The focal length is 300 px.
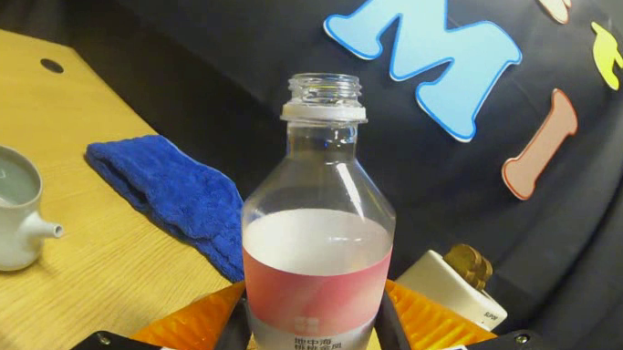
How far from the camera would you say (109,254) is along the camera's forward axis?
0.679 ft

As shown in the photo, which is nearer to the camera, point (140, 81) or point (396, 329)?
point (396, 329)

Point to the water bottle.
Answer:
[316,252]

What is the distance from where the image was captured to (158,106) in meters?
0.501

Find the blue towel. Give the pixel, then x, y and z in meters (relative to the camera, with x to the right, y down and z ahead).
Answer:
[172,192], at (-0.164, 0.026, 0.318)

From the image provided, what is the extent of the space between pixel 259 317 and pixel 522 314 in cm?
94.0

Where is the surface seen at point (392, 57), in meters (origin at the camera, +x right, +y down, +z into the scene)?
(0.146, -0.236, 0.467)

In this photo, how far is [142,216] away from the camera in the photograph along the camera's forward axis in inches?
11.58

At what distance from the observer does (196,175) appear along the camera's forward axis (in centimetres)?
41.0

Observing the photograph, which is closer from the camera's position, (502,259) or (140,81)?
(140,81)

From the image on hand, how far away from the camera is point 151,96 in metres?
0.497

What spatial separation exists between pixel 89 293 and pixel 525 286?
926 millimetres

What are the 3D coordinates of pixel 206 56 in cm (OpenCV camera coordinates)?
(-19.4, -24.6, 46.9)

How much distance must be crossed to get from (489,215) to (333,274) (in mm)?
608

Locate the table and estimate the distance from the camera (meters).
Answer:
(109, 279), 0.182 meters

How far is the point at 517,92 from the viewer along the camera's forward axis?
48.8cm

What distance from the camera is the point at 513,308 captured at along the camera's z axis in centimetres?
60.9

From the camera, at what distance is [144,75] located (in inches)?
19.09

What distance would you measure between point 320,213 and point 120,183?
1.003 feet

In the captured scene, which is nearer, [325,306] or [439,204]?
[325,306]
